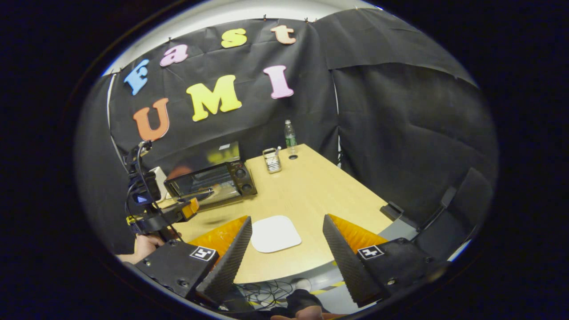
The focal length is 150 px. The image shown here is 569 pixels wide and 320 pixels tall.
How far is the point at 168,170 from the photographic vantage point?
78.8 centimetres

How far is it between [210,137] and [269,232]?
0.827 meters

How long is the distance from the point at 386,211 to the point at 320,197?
0.266m

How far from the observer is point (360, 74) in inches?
27.26

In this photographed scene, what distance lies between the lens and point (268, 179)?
685mm

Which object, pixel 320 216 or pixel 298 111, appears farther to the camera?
pixel 298 111

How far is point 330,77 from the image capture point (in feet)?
3.132

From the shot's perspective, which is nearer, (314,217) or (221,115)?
(314,217)

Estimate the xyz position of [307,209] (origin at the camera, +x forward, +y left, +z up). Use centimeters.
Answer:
(48.5, -8.3, -18.7)

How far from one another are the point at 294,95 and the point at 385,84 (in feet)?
2.217

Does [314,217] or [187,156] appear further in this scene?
[187,156]

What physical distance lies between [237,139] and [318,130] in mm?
661

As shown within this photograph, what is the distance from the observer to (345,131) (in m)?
1.143

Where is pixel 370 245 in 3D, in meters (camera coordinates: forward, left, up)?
(0.073, -0.063, -0.069)

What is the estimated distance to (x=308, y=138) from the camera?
1.155 m

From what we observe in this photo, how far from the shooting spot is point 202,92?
2.467 ft

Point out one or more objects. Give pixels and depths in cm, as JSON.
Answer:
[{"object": "white plate", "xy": [275, 233], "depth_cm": 40.6}]

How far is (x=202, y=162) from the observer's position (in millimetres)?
532
